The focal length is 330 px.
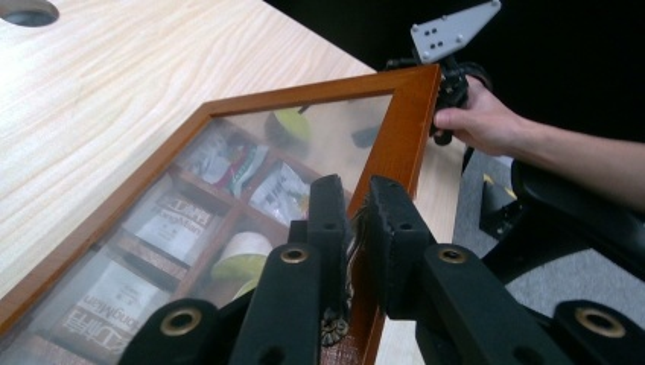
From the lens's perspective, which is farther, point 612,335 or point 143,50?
point 143,50

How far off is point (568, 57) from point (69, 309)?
72.6 centimetres

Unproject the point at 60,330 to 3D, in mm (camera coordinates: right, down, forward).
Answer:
(-140, 79, 175)

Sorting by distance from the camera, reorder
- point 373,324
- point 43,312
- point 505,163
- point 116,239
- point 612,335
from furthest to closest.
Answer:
point 505,163 → point 116,239 → point 43,312 → point 373,324 → point 612,335

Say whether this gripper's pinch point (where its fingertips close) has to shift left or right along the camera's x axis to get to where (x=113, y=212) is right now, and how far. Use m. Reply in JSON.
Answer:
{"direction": "left", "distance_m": 0.151}

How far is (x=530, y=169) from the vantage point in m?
0.41

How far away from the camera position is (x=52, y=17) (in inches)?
13.36

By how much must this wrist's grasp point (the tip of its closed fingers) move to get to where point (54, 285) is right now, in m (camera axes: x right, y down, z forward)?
(-0.165, 0.052, 0.076)

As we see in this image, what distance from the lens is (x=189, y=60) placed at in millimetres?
380

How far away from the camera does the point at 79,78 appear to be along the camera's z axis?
12.31 inches

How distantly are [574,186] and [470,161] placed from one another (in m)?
1.35

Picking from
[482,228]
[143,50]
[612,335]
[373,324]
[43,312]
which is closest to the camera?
[612,335]

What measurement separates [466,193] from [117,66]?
59.02 inches

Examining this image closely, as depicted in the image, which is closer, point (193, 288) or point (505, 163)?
point (193, 288)

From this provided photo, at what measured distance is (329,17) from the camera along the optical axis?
65.4 cm

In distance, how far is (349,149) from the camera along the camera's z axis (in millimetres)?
195

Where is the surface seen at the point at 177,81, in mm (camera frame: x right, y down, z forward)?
(-158, -110, 357)

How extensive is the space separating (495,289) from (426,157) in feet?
1.37

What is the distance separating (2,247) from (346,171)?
0.24 m

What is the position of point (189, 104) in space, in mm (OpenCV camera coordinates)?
(-141, -83, 348)

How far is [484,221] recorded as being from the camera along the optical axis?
57.57 inches

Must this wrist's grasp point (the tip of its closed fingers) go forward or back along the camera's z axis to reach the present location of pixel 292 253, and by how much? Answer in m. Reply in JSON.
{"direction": "back", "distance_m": 0.039}

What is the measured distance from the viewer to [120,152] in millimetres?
291

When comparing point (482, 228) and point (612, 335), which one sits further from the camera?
point (482, 228)

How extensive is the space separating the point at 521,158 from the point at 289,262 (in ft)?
1.37

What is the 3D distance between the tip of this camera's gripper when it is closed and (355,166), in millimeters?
72

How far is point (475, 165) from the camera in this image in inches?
66.53
